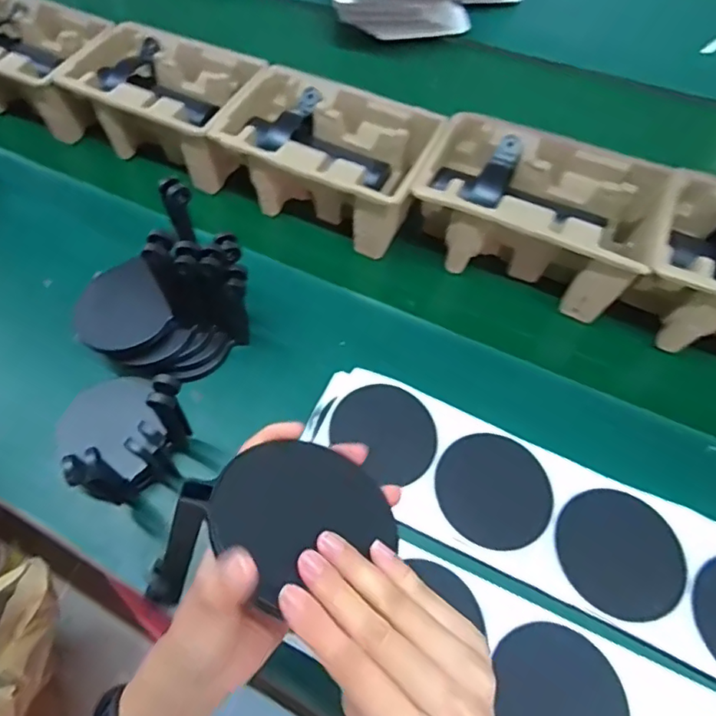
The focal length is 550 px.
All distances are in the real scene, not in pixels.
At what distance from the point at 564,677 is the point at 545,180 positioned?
442 millimetres

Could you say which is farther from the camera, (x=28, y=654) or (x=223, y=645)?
(x=28, y=654)

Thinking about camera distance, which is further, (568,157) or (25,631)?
(25,631)

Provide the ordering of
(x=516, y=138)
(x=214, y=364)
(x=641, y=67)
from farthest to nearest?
(x=641, y=67) → (x=516, y=138) → (x=214, y=364)

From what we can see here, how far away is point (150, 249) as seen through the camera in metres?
0.407

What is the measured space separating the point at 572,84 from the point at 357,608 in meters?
0.977

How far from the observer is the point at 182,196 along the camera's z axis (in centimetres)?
46.4

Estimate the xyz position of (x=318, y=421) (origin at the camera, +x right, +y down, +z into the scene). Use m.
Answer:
(-0.039, 0.055, 0.505)

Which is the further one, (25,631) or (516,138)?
(25,631)

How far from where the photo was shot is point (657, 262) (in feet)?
1.674

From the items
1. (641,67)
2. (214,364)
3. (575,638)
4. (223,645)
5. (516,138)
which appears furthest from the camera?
(641,67)

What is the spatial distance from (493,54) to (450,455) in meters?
0.768

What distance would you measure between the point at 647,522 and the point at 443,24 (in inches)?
29.61

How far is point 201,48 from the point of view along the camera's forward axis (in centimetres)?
64.4

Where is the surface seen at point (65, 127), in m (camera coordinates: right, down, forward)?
(-0.391, -0.309, 0.667)

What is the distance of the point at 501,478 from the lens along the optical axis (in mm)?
498

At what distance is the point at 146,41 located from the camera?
24.70 inches

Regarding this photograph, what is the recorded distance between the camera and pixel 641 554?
0.477 meters

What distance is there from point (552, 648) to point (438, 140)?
0.461 metres

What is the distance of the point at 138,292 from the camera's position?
539mm

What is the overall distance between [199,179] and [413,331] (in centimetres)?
32.7

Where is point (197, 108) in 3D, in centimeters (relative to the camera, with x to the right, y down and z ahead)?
(-18.9, -29.4, 60.4)

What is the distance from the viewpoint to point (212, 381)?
0.536m
